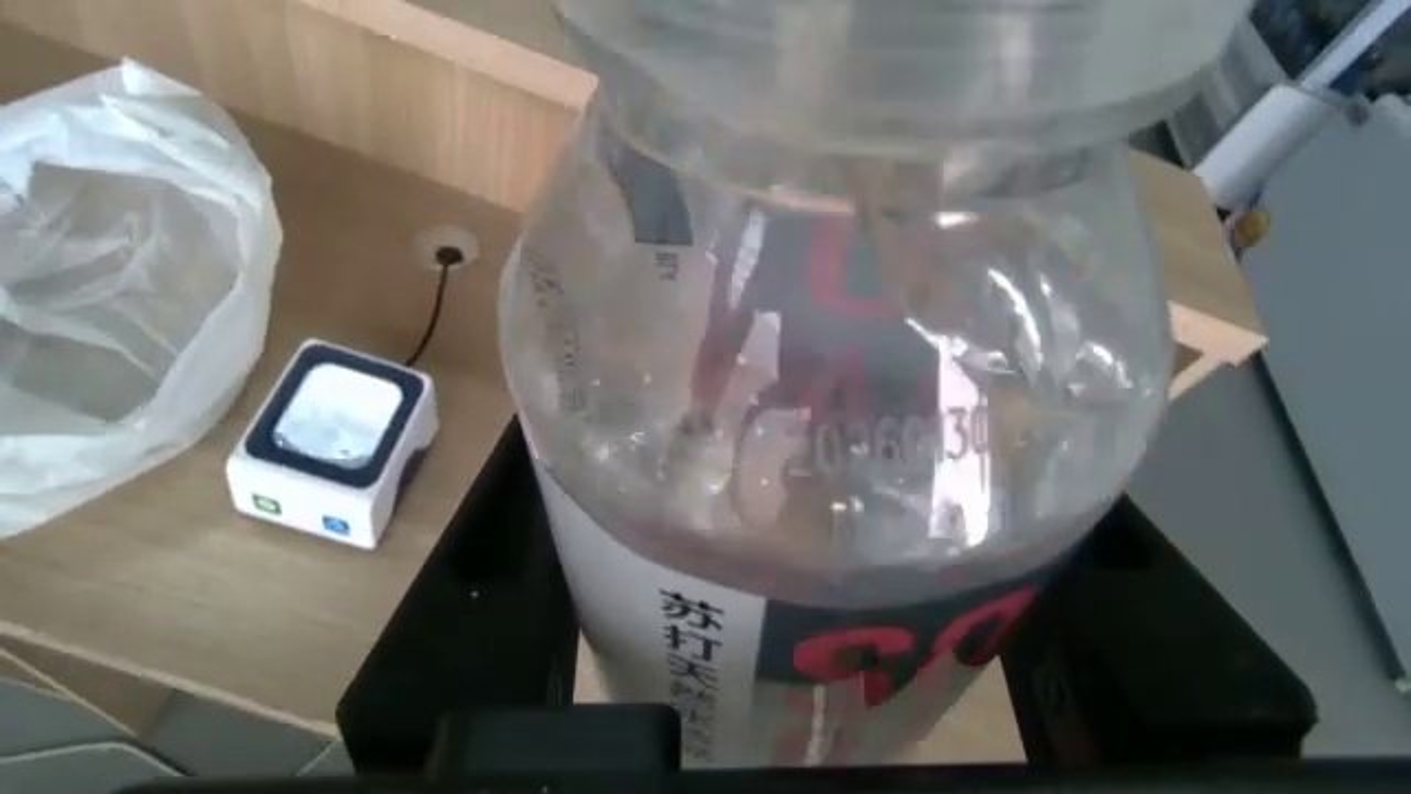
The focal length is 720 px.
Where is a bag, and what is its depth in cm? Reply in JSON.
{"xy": [139, 223], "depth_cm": 54.1}
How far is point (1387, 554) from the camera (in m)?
1.616
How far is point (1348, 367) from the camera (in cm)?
182.6
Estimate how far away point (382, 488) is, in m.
0.461
